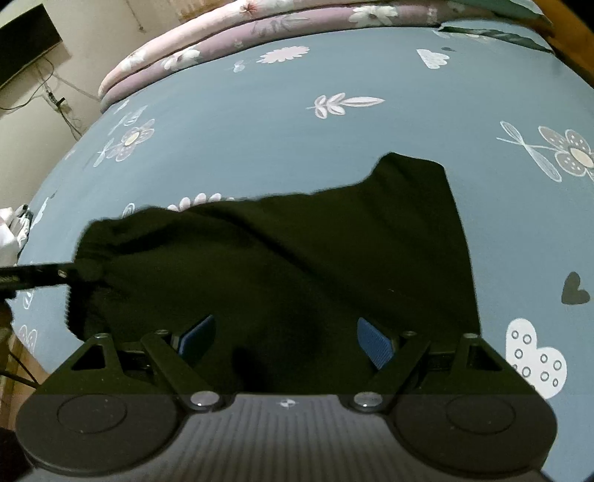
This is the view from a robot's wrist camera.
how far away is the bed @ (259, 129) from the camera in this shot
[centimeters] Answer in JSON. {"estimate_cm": 40.9}
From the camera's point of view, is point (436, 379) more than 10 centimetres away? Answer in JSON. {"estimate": false}
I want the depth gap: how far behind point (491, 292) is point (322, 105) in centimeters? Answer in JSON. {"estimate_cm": 21.3}
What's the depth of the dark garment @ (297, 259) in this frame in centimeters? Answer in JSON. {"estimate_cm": 21.8}
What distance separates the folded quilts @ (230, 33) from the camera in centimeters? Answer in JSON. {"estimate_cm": 76.4}
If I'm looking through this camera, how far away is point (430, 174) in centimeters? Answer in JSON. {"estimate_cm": 22.2}
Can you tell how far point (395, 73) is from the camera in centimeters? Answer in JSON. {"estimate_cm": 40.7}
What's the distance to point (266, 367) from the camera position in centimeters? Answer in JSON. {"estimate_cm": 18.0}
